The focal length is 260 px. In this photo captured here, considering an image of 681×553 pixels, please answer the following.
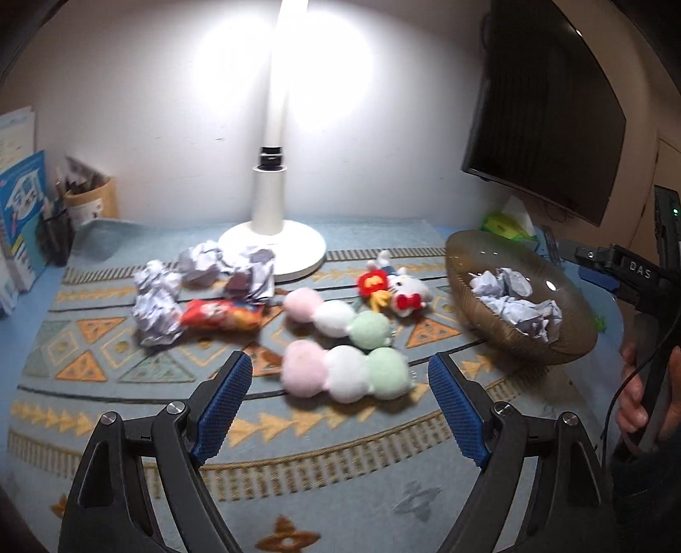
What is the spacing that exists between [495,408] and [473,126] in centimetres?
43.4

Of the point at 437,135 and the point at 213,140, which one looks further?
the point at 437,135

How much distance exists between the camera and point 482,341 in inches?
11.25

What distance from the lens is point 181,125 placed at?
291 mm

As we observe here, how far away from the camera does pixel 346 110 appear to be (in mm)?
356

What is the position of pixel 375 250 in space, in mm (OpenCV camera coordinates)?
(61, -54, 418)

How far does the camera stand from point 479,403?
0.073 m

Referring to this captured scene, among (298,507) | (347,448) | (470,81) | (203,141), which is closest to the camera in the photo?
(298,507)

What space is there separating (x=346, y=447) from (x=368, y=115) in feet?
1.494

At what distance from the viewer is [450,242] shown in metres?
0.335

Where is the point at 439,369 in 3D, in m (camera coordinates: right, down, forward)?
(0.044, 0.037, 0.101)

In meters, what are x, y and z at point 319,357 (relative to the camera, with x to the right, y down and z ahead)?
(-0.015, 0.061, 0.211)

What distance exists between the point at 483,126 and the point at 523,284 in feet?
0.854

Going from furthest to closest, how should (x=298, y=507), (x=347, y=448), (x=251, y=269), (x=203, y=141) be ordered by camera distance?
1. (x=203, y=141)
2. (x=251, y=269)
3. (x=347, y=448)
4. (x=298, y=507)

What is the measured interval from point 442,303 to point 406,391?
0.172 m

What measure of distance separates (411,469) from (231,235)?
0.365 m

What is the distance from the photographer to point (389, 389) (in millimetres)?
198

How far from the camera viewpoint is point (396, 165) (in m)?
0.443

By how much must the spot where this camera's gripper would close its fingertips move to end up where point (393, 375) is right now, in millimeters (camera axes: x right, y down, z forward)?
(47, 41, 74)

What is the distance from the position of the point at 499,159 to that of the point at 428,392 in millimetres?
410

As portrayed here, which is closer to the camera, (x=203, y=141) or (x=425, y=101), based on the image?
(x=203, y=141)

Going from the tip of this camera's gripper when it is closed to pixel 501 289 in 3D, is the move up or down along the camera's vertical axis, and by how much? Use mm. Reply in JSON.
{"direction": "up", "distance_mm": 27}

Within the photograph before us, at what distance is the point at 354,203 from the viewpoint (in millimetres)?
469

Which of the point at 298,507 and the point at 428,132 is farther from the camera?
the point at 428,132

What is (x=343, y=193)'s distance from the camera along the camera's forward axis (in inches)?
17.73

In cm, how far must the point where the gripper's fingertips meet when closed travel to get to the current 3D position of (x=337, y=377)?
8.1

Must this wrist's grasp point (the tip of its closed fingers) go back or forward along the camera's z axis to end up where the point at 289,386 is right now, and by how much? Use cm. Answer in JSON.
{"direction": "forward", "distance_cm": 6.2}
